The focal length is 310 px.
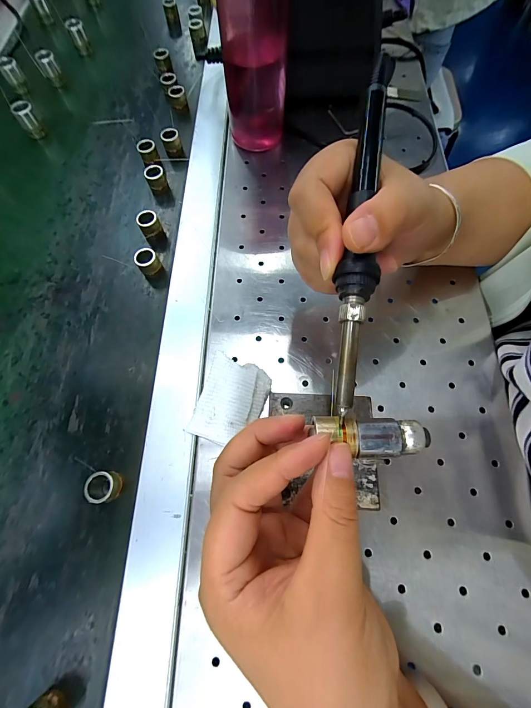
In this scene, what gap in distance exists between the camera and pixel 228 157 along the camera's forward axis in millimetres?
351

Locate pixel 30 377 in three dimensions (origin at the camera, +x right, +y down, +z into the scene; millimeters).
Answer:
(-204, 21, 271)

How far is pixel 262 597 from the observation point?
12.5 centimetres

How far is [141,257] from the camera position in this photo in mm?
289

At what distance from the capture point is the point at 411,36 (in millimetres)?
727

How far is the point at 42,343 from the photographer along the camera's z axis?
28.0cm

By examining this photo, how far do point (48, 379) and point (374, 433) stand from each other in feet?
0.879

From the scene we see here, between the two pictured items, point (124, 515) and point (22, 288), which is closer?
point (124, 515)

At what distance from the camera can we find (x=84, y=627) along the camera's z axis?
206 millimetres

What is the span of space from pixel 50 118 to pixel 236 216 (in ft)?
1.060

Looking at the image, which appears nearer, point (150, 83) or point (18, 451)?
point (18, 451)

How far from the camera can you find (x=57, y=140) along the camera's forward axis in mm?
394

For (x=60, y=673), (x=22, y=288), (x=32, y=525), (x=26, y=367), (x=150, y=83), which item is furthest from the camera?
(x=150, y=83)

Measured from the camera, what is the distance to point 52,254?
0.317 meters

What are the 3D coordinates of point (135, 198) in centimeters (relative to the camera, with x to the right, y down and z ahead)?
(-14.3, -17.1, 34.3)

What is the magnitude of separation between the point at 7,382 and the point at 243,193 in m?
0.286

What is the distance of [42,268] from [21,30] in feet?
1.742

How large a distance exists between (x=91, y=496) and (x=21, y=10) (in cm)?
77.7

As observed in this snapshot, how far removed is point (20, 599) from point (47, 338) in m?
0.197

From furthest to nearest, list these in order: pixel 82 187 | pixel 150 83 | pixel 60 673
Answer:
1. pixel 150 83
2. pixel 82 187
3. pixel 60 673

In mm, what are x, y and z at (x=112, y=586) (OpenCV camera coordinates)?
(-106, 160, 215)

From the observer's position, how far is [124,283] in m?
0.301

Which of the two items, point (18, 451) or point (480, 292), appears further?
point (480, 292)
